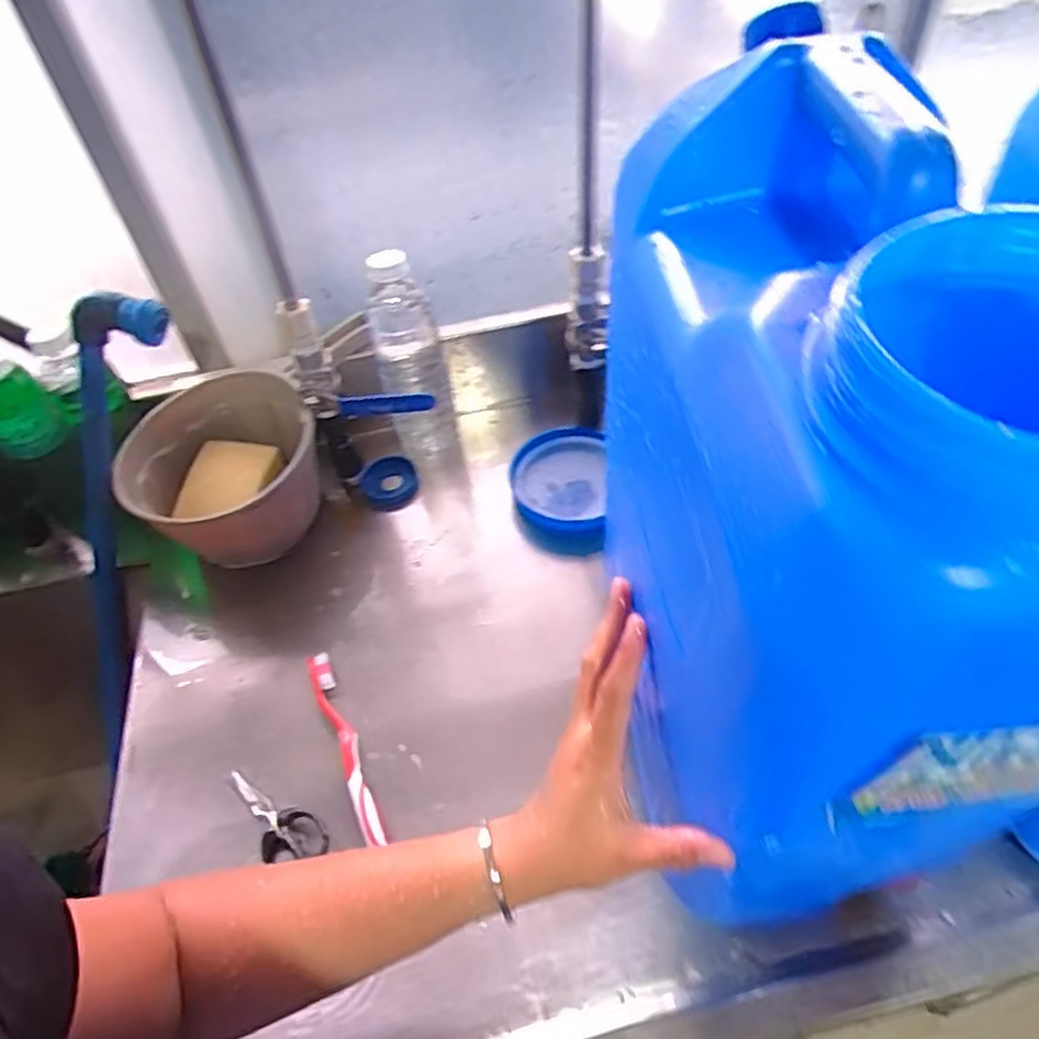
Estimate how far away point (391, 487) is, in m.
0.750
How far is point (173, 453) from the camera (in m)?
0.661
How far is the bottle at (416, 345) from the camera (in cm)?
72.2
